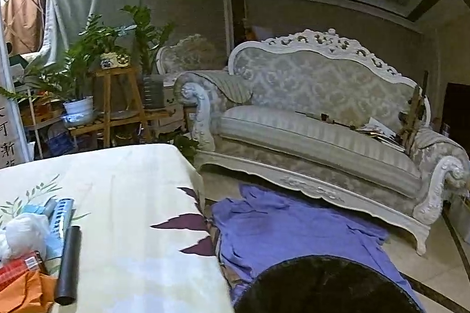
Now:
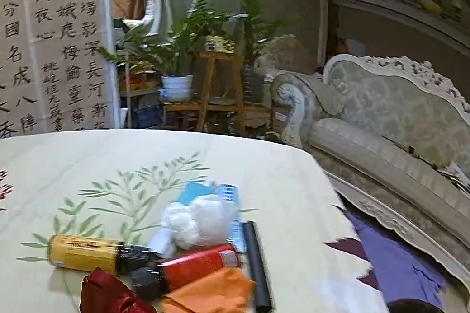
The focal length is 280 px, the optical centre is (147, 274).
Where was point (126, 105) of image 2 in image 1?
[35, 138]
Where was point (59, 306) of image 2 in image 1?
out of view
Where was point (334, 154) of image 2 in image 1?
[246, 140]
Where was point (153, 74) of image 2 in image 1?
[57, 102]
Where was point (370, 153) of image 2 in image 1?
[280, 130]
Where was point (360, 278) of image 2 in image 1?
[184, 249]
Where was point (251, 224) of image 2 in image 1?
[76, 228]
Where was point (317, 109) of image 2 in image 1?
[222, 101]
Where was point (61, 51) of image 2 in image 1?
out of view
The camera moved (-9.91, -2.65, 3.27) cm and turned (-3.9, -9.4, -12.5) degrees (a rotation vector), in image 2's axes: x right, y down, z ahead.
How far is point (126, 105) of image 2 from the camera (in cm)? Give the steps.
Match in image 1: (35, 138)
Lens distortion: too large to triangulate
Estimated depth ~ 129.3 cm
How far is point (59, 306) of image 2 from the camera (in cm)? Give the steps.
Match in image 1: out of view, so can't triangulate
Estimated depth ~ 17.6 cm
